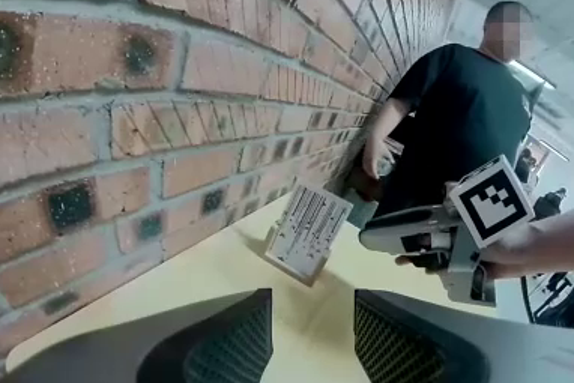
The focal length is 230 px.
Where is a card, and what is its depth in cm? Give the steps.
Position in the image: (310, 233)
Endpoints: (279, 217), (333, 245)
Apparent span = sqrt((333 - 279)**2 + (245 - 217)**2) = 61 px
Actual span ~ 9.2 cm
Depth = focal length * actual span / apparent span = 230 * 9.2 / 61 = 34.7 cm
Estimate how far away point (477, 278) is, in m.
0.21
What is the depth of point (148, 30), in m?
0.13
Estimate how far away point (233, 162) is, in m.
0.31
